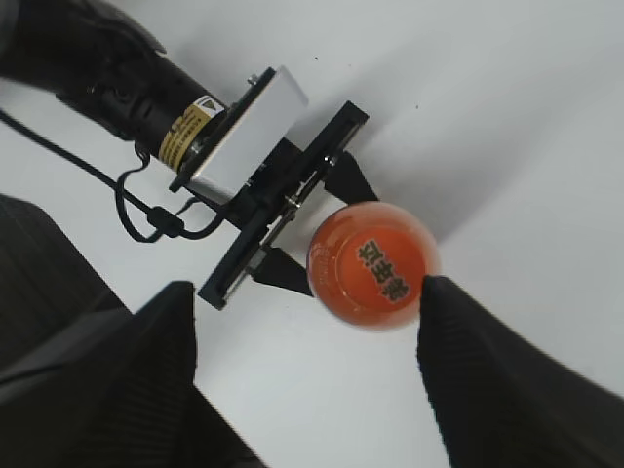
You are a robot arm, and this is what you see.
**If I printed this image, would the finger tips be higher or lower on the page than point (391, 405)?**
higher

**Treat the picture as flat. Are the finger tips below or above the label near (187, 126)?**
below

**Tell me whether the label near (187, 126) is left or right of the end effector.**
left

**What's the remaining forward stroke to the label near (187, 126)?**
~18.5 cm

